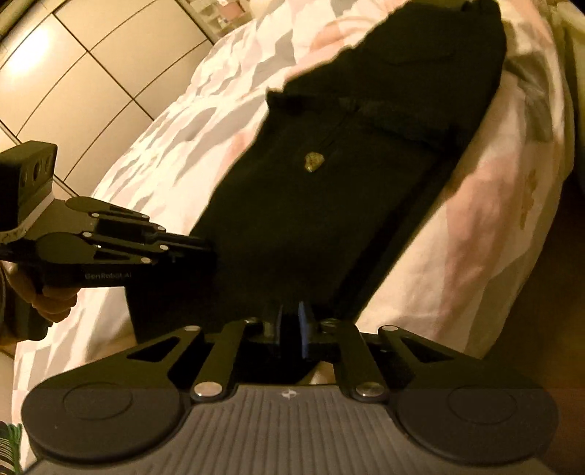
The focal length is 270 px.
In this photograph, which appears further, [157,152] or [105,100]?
[105,100]

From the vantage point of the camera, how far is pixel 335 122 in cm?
21.4

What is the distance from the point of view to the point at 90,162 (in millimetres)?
1670

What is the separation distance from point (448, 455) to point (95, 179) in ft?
7.943

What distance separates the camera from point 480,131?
164 mm

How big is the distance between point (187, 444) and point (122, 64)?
2.384 meters

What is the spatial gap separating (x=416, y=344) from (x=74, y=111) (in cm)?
237.9

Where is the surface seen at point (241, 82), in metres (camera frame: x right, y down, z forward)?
(-0.133, -0.454, 0.648)

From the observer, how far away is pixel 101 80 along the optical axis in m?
1.413

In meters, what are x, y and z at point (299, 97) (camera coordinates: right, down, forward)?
(0.009, -0.150, 0.244)

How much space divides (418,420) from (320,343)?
0.154ft

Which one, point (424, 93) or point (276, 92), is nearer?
point (424, 93)

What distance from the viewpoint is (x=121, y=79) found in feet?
4.950

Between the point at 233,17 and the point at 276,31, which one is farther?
the point at 233,17

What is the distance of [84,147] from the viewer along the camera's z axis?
62.09 inches

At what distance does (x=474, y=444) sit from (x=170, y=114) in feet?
4.390

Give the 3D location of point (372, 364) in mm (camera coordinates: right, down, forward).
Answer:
(23, 32, 67)

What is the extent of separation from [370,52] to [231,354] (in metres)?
0.303

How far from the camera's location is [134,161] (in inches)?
34.54

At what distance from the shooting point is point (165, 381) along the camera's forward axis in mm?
56

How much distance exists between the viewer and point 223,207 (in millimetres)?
243

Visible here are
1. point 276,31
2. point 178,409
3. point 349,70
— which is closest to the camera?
point 178,409

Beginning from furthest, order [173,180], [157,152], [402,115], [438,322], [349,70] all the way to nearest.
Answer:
1. [157,152]
2. [173,180]
3. [349,70]
4. [402,115]
5. [438,322]
